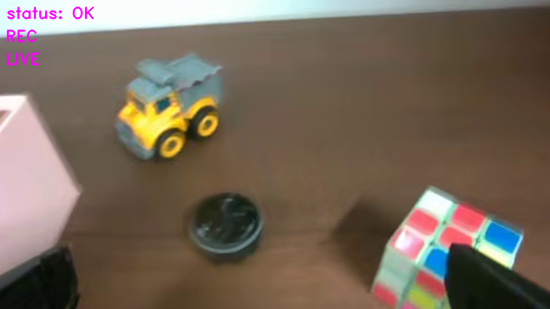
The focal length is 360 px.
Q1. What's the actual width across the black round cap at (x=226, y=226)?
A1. about 5 centimetres

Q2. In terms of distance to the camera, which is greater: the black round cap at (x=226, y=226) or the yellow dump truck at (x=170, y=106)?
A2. the yellow dump truck

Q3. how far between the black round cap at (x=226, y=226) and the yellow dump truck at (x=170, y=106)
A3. about 13 centimetres

